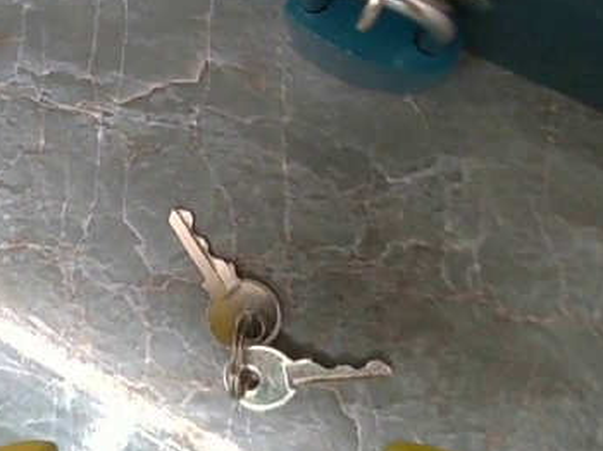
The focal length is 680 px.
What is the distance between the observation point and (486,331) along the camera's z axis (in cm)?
12.4

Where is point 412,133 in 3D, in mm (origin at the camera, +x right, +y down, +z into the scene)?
(19, -16, 121)

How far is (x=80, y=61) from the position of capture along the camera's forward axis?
12.4 centimetres

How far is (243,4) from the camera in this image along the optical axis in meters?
0.120

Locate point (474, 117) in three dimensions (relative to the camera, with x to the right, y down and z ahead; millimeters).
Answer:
(29, -18, 119)

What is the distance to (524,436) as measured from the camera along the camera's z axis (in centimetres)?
12.6

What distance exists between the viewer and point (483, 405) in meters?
0.126

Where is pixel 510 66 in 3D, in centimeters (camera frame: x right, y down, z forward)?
(3.4, -2.6, 11.4)

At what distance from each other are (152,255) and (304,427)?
4.4cm

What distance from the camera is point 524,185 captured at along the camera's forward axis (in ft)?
0.394

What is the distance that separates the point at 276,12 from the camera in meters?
0.120

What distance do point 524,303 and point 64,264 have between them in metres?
0.086

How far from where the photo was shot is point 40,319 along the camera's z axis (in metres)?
0.132

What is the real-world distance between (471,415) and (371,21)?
0.264 ft

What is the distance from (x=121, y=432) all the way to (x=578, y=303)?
0.293 feet

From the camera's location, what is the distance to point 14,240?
0.428ft

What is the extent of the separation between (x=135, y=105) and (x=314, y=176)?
0.036m

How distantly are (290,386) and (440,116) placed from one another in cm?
5.7
